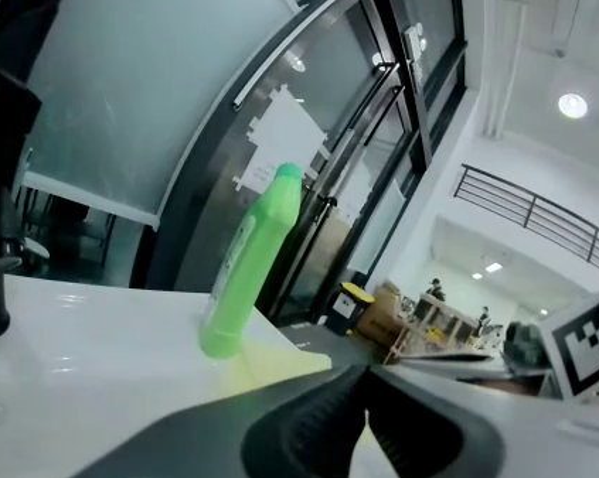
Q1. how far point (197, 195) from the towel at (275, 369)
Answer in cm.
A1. 96 centimeters

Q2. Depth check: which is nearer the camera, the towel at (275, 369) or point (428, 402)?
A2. point (428, 402)

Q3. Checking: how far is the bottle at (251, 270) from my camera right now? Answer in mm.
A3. 222 millimeters

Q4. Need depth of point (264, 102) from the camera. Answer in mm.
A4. 1011 millimeters

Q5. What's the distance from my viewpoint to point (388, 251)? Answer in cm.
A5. 287 centimeters

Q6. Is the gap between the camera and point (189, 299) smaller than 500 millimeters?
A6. yes

